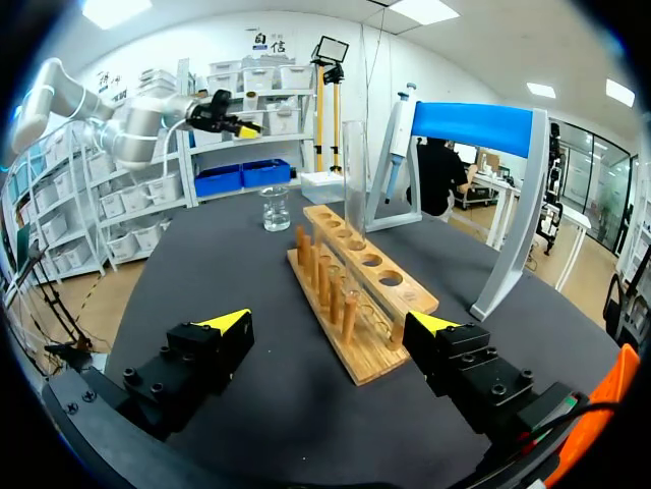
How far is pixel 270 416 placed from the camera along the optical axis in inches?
5.17

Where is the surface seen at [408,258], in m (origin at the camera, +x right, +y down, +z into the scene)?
(0.135, 0.035, 0.350)

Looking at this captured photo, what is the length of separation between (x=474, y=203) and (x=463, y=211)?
0.523m

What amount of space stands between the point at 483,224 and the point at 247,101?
3019mm

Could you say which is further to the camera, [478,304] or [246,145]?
[246,145]

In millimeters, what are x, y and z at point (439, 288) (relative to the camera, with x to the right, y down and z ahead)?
(160, 74, 276)

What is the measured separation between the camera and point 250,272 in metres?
0.320

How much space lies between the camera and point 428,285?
0.284 m

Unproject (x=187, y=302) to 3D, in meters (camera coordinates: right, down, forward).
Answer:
(-0.205, 0.093, 0.251)

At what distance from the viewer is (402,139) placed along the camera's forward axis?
1.051 feet

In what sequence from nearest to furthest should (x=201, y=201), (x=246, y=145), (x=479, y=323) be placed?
(x=479, y=323)
(x=201, y=201)
(x=246, y=145)

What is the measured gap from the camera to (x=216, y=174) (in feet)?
6.025

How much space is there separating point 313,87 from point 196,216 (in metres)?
1.646

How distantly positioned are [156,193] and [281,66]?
1517 mm

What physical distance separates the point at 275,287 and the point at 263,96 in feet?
5.882

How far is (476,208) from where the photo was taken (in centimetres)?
293.0

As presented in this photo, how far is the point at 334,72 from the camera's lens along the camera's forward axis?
159.9 cm

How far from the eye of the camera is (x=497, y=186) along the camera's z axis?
50.08 inches

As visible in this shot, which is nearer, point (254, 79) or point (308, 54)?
point (254, 79)

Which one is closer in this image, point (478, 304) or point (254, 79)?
point (478, 304)

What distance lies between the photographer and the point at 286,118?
5.205 ft

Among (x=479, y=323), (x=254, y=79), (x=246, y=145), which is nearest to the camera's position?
(x=479, y=323)

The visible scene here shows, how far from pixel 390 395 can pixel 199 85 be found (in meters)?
2.531
